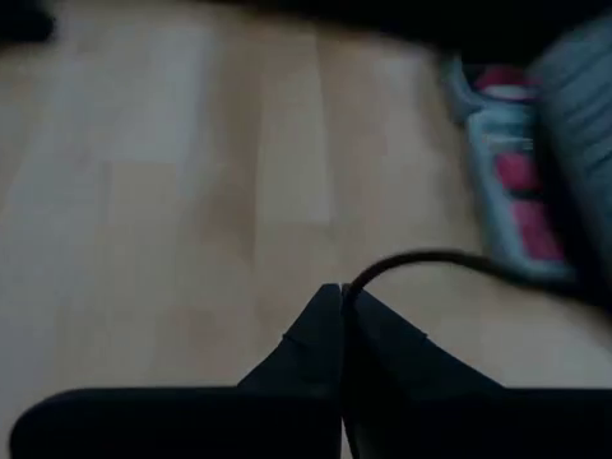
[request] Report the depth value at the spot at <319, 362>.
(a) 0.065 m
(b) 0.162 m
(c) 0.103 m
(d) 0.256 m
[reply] (a)
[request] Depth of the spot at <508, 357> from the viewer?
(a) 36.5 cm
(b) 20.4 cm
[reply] (b)
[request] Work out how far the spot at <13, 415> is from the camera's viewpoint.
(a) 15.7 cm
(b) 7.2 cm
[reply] (a)
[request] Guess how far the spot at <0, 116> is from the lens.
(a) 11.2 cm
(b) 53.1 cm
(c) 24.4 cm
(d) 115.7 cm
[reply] (c)
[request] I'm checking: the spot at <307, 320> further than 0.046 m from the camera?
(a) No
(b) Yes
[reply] (b)
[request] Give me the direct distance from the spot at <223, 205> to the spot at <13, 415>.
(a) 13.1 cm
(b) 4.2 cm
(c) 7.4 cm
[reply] (a)
